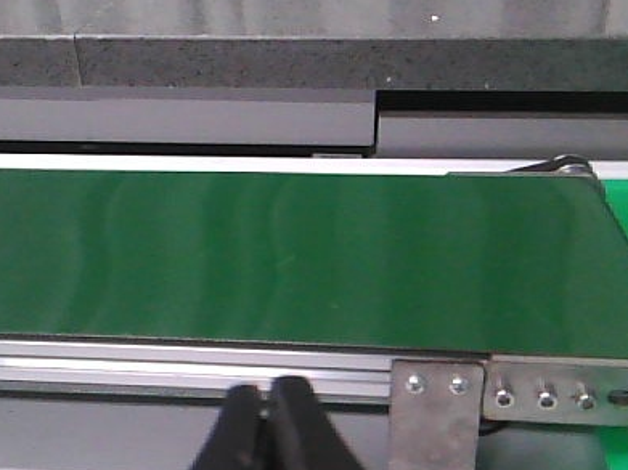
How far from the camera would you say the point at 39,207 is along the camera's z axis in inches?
15.40

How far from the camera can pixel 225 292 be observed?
328 millimetres

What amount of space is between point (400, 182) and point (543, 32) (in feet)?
0.71

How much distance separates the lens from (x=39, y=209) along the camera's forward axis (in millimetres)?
390

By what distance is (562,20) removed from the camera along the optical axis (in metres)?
0.59

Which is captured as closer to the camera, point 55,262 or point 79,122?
point 55,262

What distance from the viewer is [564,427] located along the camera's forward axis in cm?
31.9

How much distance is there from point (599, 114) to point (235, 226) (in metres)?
0.34

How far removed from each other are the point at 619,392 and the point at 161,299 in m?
0.18

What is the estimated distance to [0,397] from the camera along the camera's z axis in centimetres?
37.4

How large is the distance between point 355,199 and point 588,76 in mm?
254

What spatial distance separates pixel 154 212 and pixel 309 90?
240mm

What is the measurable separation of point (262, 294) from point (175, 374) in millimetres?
50

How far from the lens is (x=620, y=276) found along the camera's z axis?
1.117 ft

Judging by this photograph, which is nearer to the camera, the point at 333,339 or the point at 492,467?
the point at 333,339

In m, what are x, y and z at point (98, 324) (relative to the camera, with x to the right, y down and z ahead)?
(-0.085, 0.035, 0.307)

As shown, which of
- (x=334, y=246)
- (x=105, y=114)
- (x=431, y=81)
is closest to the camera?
(x=334, y=246)

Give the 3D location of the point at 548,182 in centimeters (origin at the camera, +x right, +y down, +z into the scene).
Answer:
(12.0, -2.7, 41.7)

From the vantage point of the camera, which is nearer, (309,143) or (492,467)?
(492,467)

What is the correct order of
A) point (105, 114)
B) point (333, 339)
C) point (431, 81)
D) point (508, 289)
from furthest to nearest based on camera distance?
1. point (105, 114)
2. point (431, 81)
3. point (508, 289)
4. point (333, 339)

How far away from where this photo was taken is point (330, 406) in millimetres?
340

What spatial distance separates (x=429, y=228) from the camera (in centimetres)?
37.6

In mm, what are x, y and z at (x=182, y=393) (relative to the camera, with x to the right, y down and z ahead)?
(-52, 63, 310)
